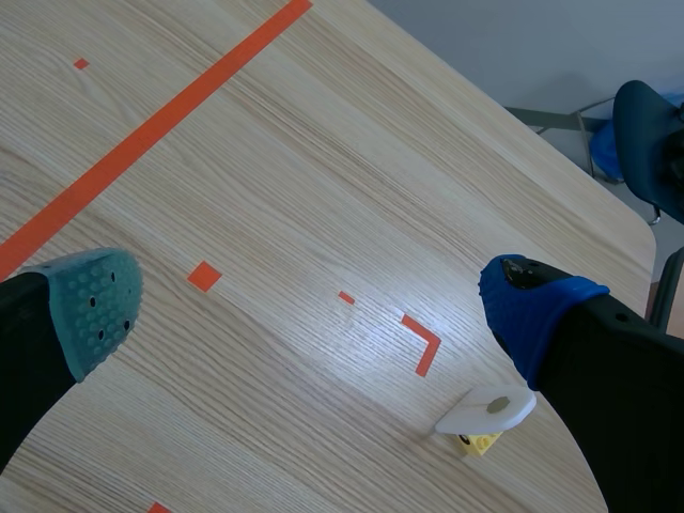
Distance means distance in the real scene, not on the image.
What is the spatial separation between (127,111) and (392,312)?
290 millimetres

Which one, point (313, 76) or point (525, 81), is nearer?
point (313, 76)

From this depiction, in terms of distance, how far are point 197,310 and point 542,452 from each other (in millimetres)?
336

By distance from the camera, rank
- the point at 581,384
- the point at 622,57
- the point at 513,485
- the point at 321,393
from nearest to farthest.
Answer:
the point at 581,384 → the point at 321,393 → the point at 513,485 → the point at 622,57

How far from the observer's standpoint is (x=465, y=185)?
46.2 centimetres

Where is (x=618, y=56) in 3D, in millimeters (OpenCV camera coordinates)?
(849, -625, 1297)

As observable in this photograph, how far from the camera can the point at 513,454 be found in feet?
1.232

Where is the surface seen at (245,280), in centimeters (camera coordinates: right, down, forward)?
(-8.4, 2.1, 34.3)

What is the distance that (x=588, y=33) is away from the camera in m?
1.209

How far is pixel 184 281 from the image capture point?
0.326 meters

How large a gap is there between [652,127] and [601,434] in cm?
151.5

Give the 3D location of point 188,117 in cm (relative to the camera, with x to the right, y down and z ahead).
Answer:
(-14.3, -12.3, 37.3)

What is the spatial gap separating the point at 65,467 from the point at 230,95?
323 millimetres

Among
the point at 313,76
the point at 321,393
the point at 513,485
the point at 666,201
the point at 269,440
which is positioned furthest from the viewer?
the point at 666,201

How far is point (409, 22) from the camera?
1149mm

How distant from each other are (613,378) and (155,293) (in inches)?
12.22

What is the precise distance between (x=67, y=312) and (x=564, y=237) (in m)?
0.515

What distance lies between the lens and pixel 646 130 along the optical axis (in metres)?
1.230

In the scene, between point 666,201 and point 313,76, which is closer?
point 313,76

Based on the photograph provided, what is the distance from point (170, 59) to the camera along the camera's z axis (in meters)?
0.385

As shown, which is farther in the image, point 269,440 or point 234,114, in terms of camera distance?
point 234,114

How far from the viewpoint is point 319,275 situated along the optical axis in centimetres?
36.7

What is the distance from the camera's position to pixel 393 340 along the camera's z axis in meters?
0.371
